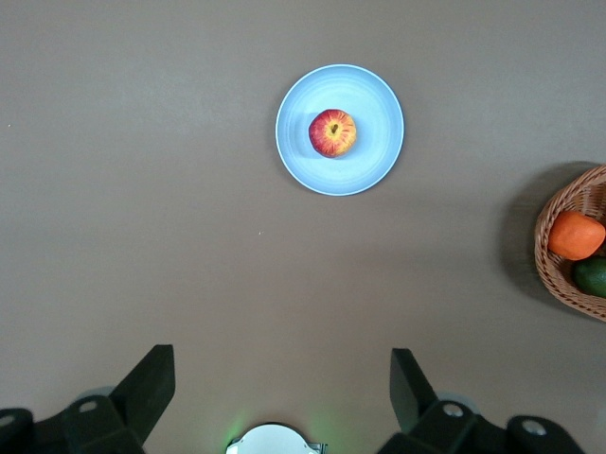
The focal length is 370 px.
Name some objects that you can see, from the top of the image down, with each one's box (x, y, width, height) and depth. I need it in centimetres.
1. blue plate: [276, 64, 128, 132], 57.8 cm
2. red apple: [309, 109, 48, 49], 53.3 cm
3. brown wicker basket: [535, 165, 71, 157], 57.9 cm
4. orange fruit: [547, 211, 59, 49], 54.5 cm

